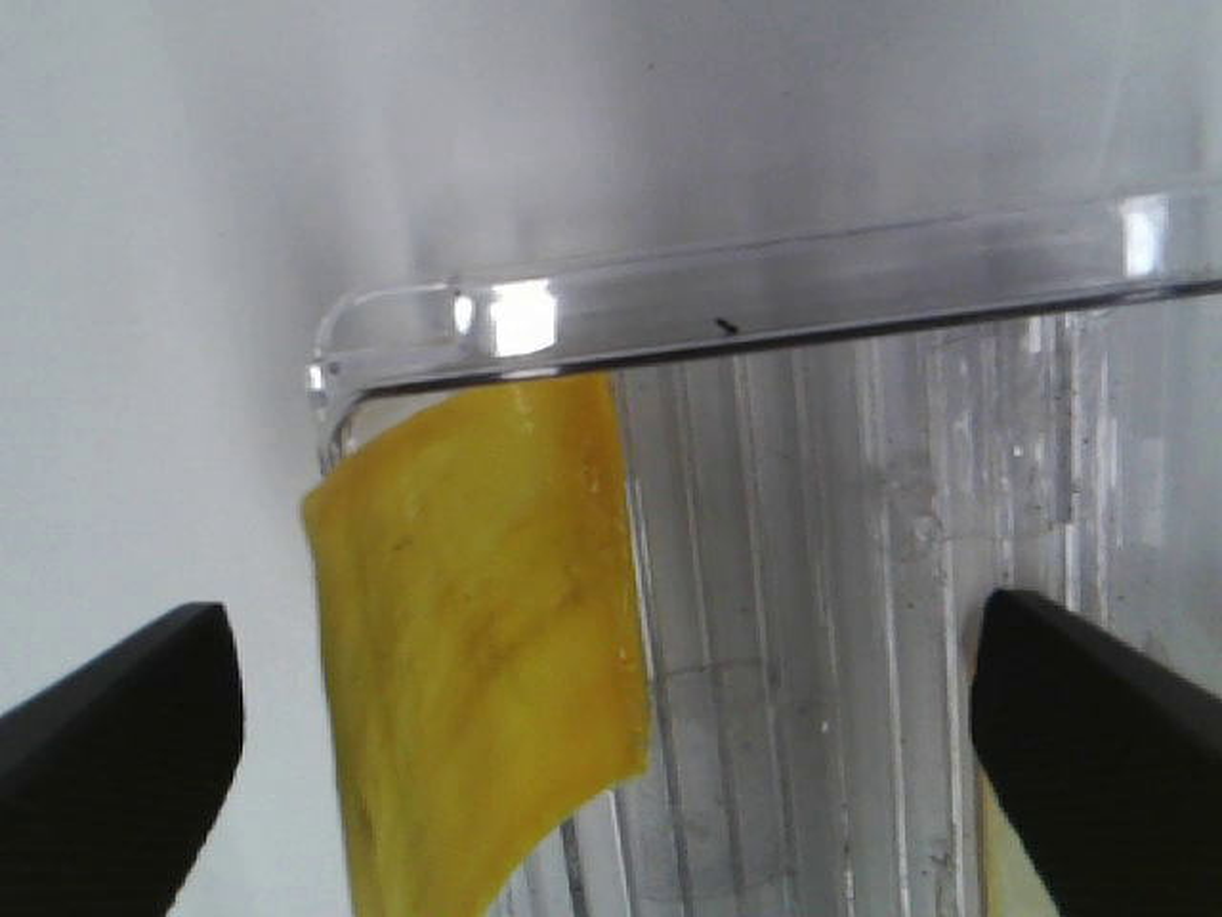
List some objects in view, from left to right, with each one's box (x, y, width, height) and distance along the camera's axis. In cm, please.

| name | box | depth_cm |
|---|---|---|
| yellow cloth | [304, 376, 345, 541] | 15.9 |
| clear plastic bin | [309, 185, 913, 732] | 17.5 |

